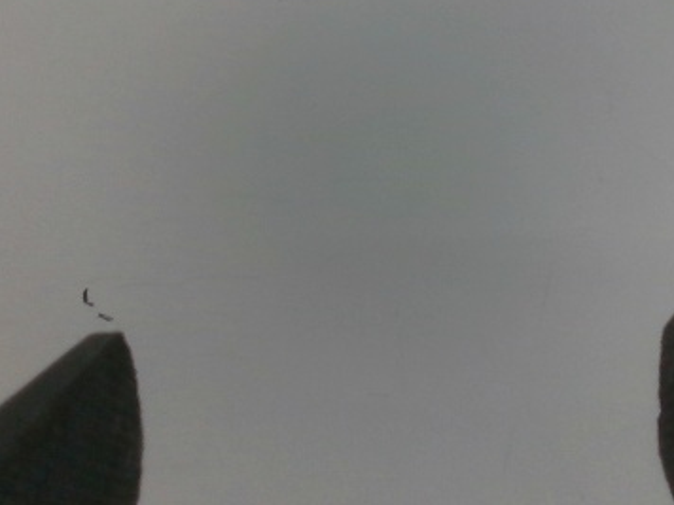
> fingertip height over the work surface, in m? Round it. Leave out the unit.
0.12
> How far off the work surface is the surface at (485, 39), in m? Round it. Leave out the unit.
0.00
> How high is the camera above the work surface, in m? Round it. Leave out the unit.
0.22
